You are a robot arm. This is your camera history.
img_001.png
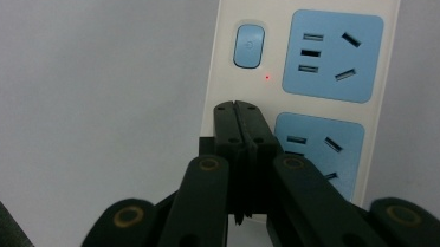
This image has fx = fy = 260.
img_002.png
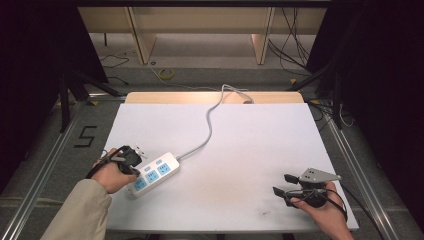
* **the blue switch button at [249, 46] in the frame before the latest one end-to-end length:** 0.019 meters
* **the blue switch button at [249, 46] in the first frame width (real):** 0.011 meters
